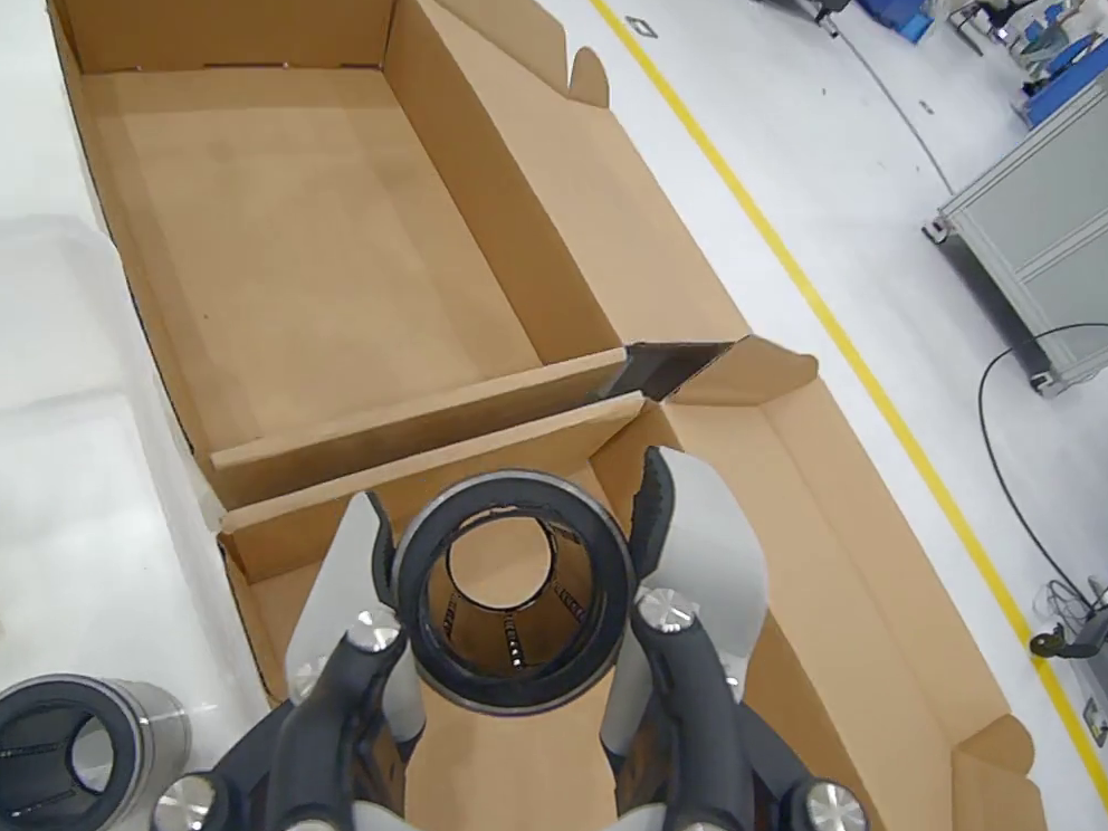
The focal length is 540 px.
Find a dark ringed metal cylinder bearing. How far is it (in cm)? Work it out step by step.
Position in the image: (507, 688)
Opposite edges: (473, 478), (559, 708)
Apparent size = √((559 - 473)² + (708 - 478)²) = 246 px
Real size ≈ 5.1 cm
Depth = focal length · real size / apparent size = 540 · 5.1 / 246 = 11.2 cm
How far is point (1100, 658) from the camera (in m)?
1.591
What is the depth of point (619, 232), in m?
0.383
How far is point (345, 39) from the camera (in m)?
0.370
